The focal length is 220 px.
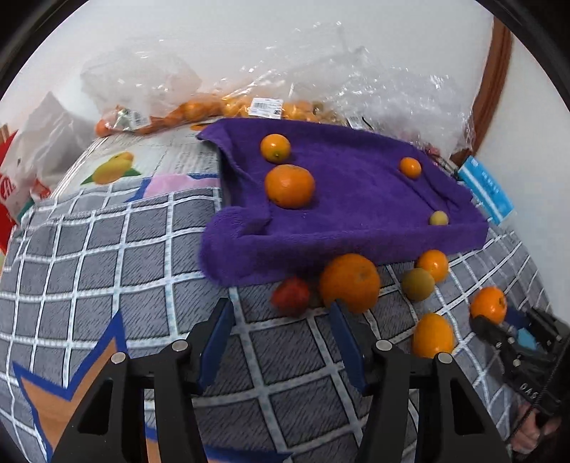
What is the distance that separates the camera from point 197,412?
0.08m

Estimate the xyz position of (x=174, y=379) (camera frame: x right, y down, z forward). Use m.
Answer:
(-0.035, 0.043, 0.056)

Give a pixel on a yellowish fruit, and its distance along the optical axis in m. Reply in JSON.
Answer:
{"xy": [438, 218], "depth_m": 0.200}

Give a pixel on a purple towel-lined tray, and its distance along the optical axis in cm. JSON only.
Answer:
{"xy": [356, 213], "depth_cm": 20.1}

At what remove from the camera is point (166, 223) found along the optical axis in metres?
0.16

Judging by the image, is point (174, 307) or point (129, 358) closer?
point (129, 358)

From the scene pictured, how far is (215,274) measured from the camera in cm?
12.9

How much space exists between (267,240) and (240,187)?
87 millimetres

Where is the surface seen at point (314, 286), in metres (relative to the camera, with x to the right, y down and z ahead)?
(0.022, 0.026, 0.147)

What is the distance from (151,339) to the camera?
0.343 ft

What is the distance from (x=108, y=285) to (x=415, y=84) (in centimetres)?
48.0

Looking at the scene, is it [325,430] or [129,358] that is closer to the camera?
[129,358]

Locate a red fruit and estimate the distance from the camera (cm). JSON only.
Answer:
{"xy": [291, 295], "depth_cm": 12.4}

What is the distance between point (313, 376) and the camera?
0.351ft

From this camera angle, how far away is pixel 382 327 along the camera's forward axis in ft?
0.44

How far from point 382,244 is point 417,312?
6.5cm

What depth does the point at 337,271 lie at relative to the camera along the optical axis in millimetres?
127

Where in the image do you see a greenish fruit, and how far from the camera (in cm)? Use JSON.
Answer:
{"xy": [417, 284], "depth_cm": 14.3}

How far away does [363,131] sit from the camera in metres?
0.29

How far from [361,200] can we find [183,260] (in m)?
0.18

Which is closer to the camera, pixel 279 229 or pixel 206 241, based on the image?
pixel 206 241
